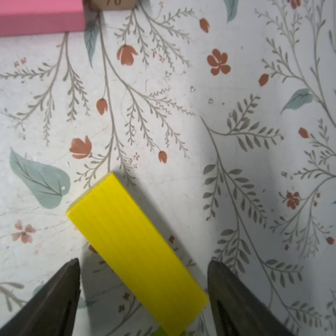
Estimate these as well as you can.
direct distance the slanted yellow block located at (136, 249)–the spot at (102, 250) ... 17 millimeters.
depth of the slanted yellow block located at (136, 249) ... 96 millimeters.
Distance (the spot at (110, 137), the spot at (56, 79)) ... 40 millimeters.
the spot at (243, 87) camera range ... 134 millimeters.
